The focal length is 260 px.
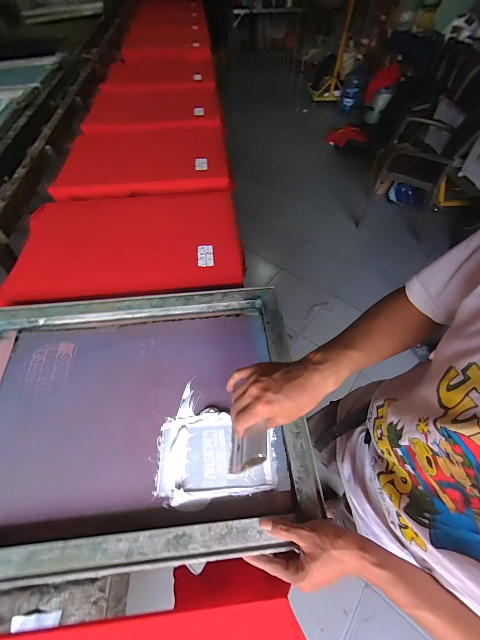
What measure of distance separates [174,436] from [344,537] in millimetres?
298

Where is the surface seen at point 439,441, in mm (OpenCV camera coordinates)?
(187, 114, 247)

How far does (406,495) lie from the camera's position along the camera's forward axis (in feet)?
1.022

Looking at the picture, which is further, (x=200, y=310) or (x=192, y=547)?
(x=200, y=310)

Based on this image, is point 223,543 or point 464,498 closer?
point 464,498

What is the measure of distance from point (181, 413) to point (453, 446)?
0.403 meters

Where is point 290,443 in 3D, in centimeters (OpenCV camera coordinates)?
(8.5, 20.9, 44.6)

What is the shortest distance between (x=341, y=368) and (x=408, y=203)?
2518 mm

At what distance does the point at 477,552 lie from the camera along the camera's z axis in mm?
218

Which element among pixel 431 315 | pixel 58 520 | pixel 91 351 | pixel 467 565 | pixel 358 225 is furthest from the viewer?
pixel 358 225

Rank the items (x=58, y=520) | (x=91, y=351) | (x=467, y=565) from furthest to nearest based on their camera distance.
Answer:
(x=91, y=351), (x=58, y=520), (x=467, y=565)

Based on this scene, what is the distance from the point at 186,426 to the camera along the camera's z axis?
485 mm

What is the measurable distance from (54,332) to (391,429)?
0.669m

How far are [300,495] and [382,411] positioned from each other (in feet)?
0.595

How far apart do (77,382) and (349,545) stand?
536mm

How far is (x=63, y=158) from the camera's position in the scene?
1083 mm

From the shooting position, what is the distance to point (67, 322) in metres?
0.603

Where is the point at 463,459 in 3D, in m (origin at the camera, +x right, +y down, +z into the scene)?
(0.191, 0.119, 0.226)

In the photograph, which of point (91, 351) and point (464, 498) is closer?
point (464, 498)

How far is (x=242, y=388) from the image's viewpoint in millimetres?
368

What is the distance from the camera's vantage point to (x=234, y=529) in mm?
385

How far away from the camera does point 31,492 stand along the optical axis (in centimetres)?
43.6

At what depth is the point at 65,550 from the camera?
1.216 feet
